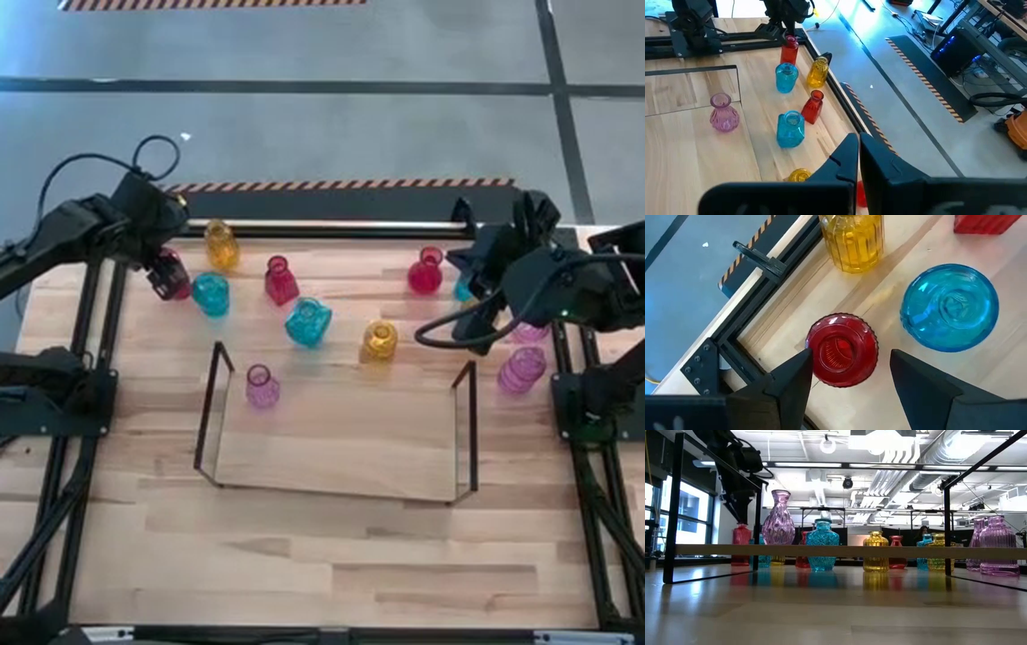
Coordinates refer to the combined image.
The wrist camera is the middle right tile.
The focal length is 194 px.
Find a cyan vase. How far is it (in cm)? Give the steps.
Position in the image: (949, 305)
Opposite edges: (936, 350), (964, 265)
Span in pixels = sqrt((964 - 936)**2 + (350 - 265)**2) = 89 px
Actual span ~ 6.7 cm
Depth = focal length * actual span / span in pixels = 194 * 6.7 / 89 = 14.6 cm
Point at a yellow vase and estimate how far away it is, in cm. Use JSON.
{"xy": [853, 240], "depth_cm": 16.4}
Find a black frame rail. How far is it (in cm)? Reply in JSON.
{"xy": [756, 302], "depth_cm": 24.9}
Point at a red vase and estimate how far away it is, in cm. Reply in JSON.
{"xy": [841, 350], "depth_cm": 10.6}
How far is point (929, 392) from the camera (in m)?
0.071
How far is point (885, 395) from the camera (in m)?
0.231
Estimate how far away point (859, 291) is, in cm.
23.9
